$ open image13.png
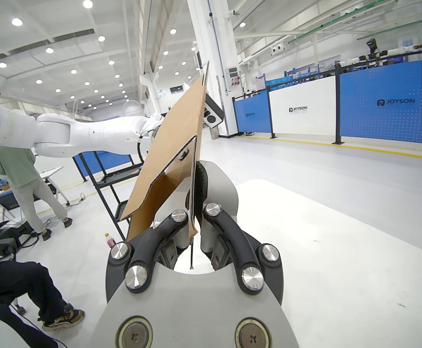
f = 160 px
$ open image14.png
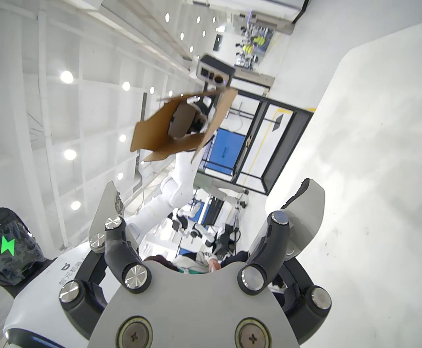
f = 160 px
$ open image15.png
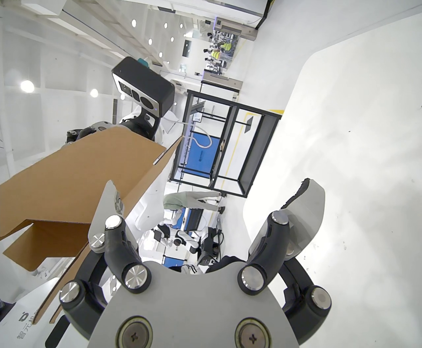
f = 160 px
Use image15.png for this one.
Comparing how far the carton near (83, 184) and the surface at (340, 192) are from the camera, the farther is the surface at (340, 192).
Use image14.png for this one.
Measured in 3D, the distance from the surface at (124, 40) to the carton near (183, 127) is 4804 millimetres.
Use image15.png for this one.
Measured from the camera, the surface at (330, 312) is 221 millimetres away.
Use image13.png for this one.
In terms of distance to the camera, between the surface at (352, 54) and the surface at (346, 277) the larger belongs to the surface at (352, 54).
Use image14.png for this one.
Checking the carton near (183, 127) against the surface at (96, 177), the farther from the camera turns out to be the surface at (96, 177).
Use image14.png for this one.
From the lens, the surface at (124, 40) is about 3530 millimetres away.
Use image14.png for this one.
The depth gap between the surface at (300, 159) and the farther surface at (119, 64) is 3137 millimetres.
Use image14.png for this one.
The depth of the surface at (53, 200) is 3272 millimetres.
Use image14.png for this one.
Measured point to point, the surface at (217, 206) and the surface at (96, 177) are 3137 millimetres apart.
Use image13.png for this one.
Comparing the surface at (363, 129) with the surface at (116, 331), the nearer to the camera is the surface at (116, 331).
